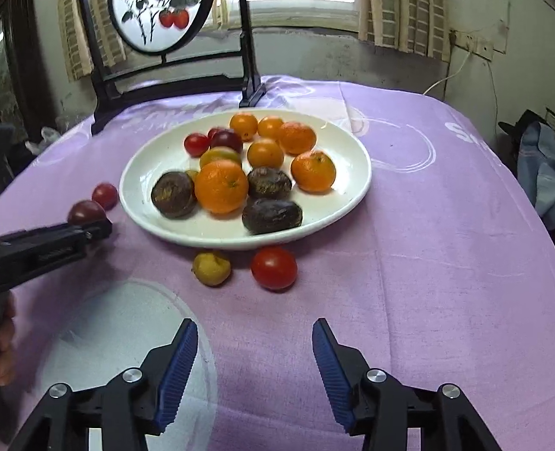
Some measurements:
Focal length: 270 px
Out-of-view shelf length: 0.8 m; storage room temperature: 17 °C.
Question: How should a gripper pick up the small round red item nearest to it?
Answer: Close the jaws gently around its sides so that it isn't squashed and doesn't roll away.

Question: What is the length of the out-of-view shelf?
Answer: The out-of-view shelf is 0.8 m long.

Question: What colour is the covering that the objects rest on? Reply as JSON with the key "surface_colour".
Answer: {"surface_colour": "purple"}

Question: What distance separates the plate at x=354, y=179 from the camera? Report lengths in m. No need to be exact. Reply in plain English.
Answer: From where the picture was taken, the plate at x=354, y=179 is about 0.25 m away.

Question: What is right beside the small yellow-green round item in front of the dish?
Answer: A small round red item is right beside it, to its right.

Question: Does the plum at x=86, y=212 appear deeper in the image than the cherry tomato at x=106, y=195?
Answer: No

Question: How far back from the lens is point x=168, y=299? Report lengths in m. No need to be exact. Reply in plain English.
Answer: Measured from the camera, point x=168, y=299 is 0.18 m away.

